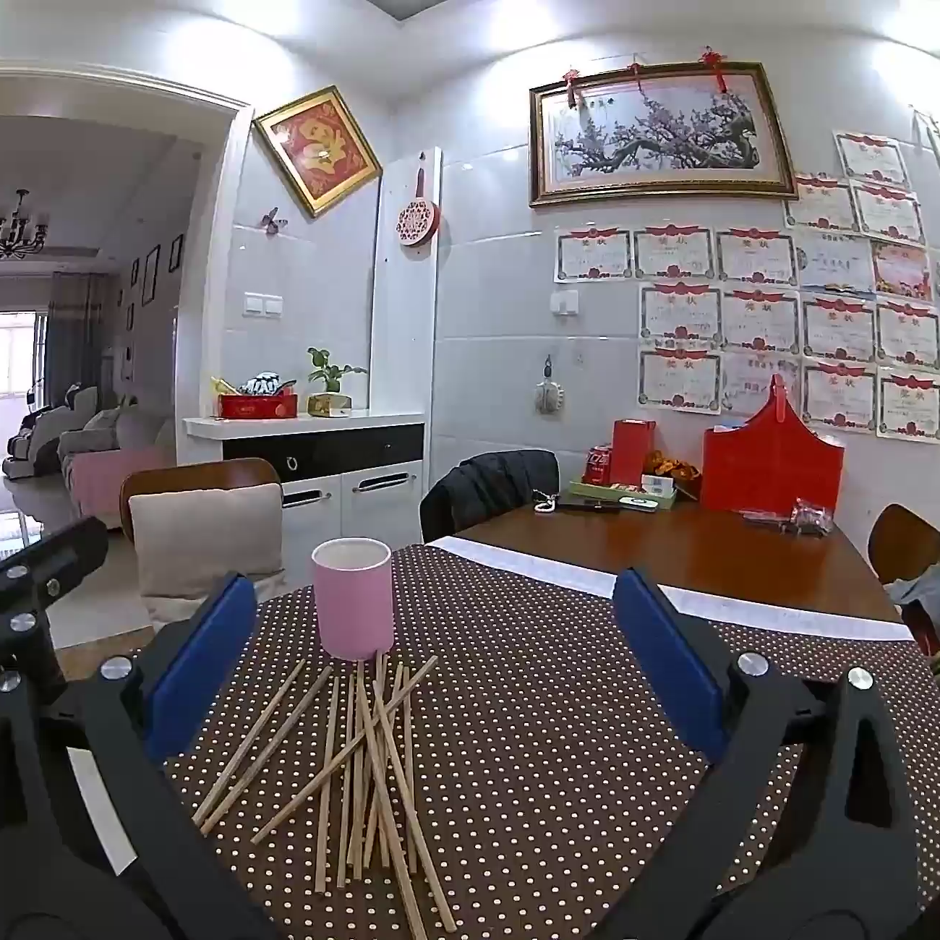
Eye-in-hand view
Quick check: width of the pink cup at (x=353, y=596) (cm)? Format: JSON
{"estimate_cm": 7.7}
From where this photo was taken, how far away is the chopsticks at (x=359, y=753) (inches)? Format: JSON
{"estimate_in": 10.7}
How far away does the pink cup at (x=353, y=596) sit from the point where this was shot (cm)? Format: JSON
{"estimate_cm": 40.2}
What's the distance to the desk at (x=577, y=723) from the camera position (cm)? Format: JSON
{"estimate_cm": 31.5}
